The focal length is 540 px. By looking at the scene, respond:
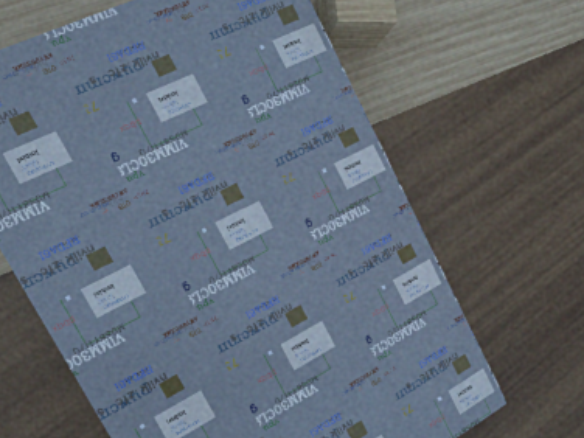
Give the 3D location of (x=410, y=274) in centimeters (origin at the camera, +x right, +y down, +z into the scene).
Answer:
(4.9, 2.3, 21.9)

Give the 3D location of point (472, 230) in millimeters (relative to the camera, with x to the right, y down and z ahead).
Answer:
(83, 6, 244)

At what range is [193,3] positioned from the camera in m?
0.21

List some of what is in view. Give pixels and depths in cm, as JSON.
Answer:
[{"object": "book", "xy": [218, 257], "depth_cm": 20.4}, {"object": "cube", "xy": [356, 2], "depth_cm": 21.7}]

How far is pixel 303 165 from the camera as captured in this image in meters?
0.21

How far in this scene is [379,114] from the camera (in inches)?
9.47

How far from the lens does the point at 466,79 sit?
25.1 cm

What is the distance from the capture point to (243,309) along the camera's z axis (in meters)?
0.20

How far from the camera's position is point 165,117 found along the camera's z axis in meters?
0.21

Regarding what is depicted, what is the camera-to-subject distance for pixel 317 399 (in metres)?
0.20

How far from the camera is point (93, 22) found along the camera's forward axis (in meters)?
0.21
